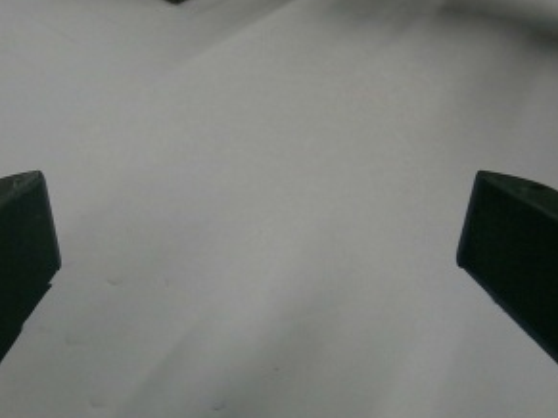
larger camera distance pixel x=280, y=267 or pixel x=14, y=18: pixel x=14, y=18
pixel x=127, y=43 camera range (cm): 22.8
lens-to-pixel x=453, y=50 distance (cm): 31.7
